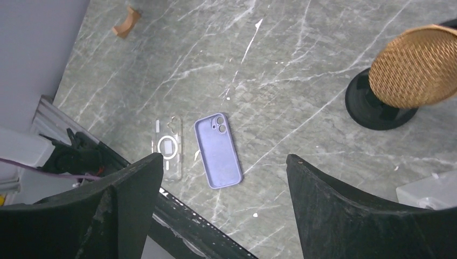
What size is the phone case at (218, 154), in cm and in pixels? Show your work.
Real size: about 15.4 cm
Edge pixels: (208, 116), (227, 186)
Size in pixels = sqrt((227 - 208)^2 + (186 - 116)^2) = 73 px
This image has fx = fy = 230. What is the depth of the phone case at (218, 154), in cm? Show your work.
Depth = focal length * real size / size in pixels = 230 * 15.4 / 73 = 48.5 cm
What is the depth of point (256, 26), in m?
0.480
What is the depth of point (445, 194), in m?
0.339
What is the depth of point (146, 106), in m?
0.573
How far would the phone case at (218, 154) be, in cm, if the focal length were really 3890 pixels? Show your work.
Depth = focal length * real size / size in pixels = 3890 * 15.4 / 73 = 820.6 cm
